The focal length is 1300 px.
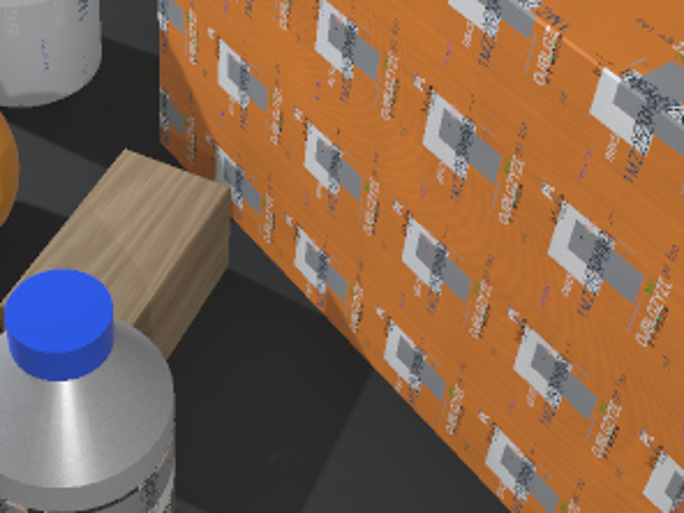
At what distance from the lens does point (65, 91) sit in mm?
603

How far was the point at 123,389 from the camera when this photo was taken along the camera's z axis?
1.233ft

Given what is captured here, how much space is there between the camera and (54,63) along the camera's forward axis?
1.925 ft

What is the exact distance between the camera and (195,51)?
53.0 cm

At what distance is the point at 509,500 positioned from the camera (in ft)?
1.587

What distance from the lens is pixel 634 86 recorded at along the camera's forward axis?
341 millimetres

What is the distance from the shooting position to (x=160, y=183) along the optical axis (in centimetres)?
51.3

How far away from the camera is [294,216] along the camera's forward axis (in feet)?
1.714
